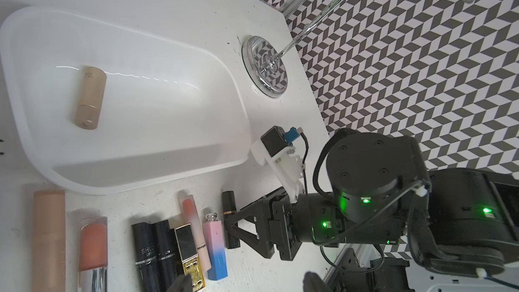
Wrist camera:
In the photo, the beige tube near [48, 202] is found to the left of the gripper.
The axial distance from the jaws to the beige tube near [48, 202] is 3.5 in.
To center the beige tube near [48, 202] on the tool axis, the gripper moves 6.7 in to the left and 1.1 in down.
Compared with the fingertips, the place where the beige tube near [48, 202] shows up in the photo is higher.
